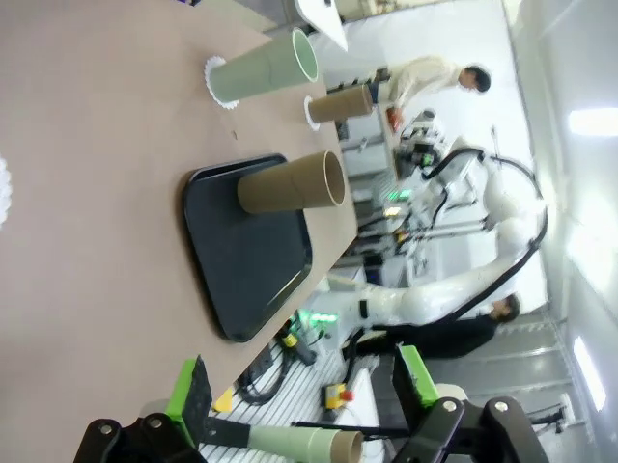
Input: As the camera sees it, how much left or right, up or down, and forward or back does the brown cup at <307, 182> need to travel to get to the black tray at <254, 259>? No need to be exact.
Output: left: 9 centimetres, down: 12 centimetres, forward: 9 centimetres
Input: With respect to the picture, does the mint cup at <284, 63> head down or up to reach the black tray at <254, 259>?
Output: down
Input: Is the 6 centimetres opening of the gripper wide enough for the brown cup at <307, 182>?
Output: no
